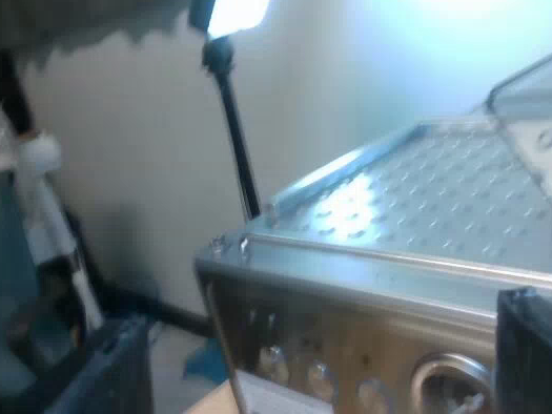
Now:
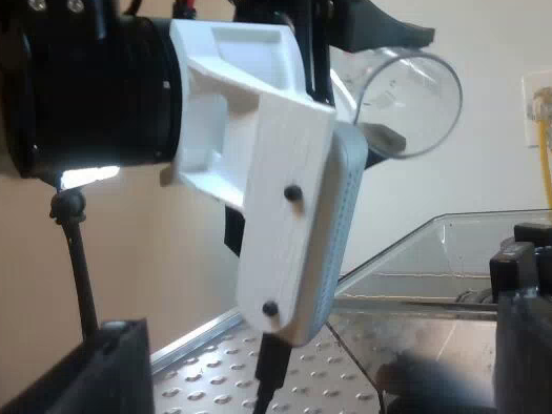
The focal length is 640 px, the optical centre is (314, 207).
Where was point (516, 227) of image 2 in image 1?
out of view
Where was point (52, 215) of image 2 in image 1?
[204, 64]
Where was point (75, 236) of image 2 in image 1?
[226, 85]
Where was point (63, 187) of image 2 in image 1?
[212, 35]
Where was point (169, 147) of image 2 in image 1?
out of view
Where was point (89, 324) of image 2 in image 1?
[247, 170]
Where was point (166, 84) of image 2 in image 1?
out of view
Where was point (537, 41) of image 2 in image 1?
out of view
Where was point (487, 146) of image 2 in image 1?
out of view
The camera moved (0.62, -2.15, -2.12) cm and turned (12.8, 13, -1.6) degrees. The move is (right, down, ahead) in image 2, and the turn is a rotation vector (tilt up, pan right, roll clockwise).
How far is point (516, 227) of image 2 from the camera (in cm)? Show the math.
In image 1: out of view, so can't triangulate
Depth: about 33.5 cm
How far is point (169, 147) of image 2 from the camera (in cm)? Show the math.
In image 1: out of view, so can't triangulate
Depth: about 24.7 cm
